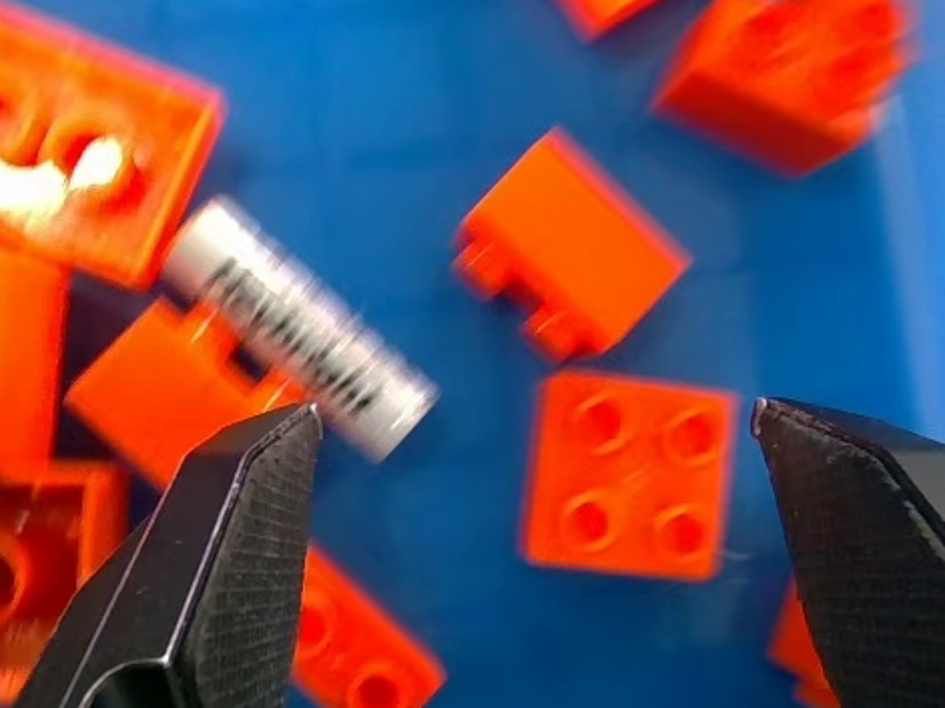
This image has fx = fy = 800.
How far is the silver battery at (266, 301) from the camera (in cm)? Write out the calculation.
Physical size ≈ 4.6 cm
Opposite edges: (182, 226), (409, 430)
Size in the image = √((409 − 182)² + (430 − 226)²) = 305 px
Depth = focal length × physical size / size in the image = 800 × 4.6 / 305 = 12.1 cm
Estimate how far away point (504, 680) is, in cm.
13.1
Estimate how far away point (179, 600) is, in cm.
6.3
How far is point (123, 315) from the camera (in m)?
0.12
